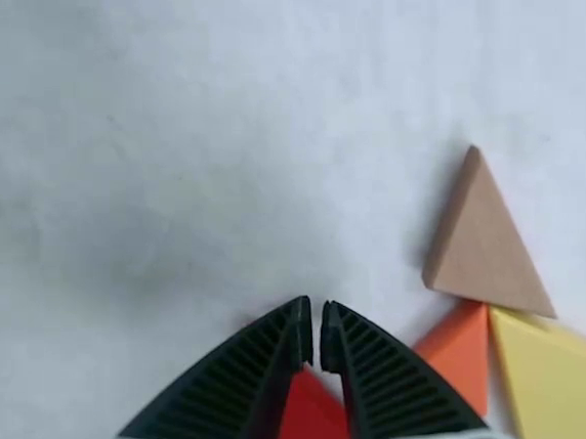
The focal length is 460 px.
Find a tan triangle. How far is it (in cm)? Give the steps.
Location: (482, 240)
Edges: (422, 274), (518, 229)
Size in the image = sqrt((518 - 422)^2 + (274 - 229)^2) = 106 px
Actual size ≈ 2.5 cm
Depth = focal length * actual size / size in the image = 460 * 2.5 / 106 = 10.8 cm
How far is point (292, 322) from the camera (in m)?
0.11
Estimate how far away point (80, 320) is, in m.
0.13
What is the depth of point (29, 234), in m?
0.12
